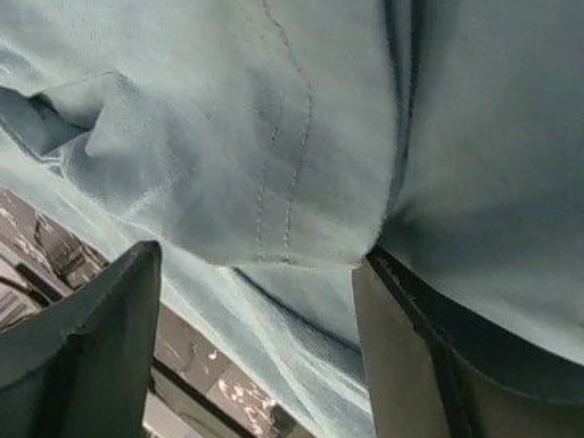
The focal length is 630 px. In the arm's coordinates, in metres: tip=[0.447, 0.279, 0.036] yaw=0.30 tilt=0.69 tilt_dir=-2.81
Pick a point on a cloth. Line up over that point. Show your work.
Cloth: pixel (268, 27)
Where the gripper would land: (265, 241)
Gap right in the image ≈ -0.006 m
Gap up in the image ≈ 0.055 m
Image right, in the arm's axes = (cos(yaw), sin(yaw)) = (cos(0.30), sin(0.30)) = (0.955, 0.296)
Image up, in the arm's axes = (-sin(yaw), cos(yaw)) = (-0.296, 0.955)
Move = gap right · image right + gap up · image up = -0.006 · (0.955, 0.296) + 0.055 · (-0.296, 0.955) = (-0.022, 0.051) m
New position = tip + move = (0.447, 0.279) + (-0.022, 0.051) = (0.425, 0.330) m
Distance to move = √((-0.022)² + 0.051²) = 0.056 m
Lined up before the move (within 0.02 m)? 0.056 ≥ 0.02, so no
